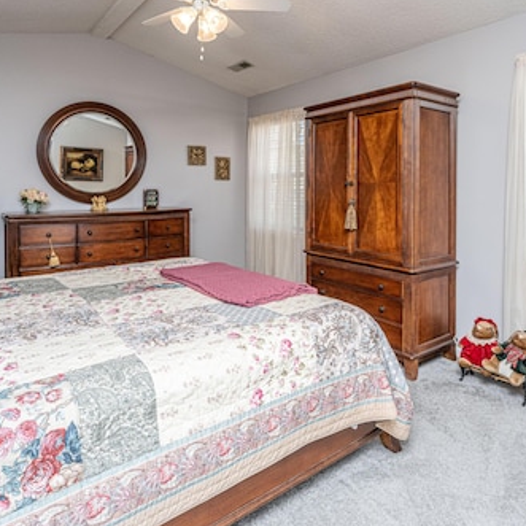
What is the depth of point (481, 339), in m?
2.959
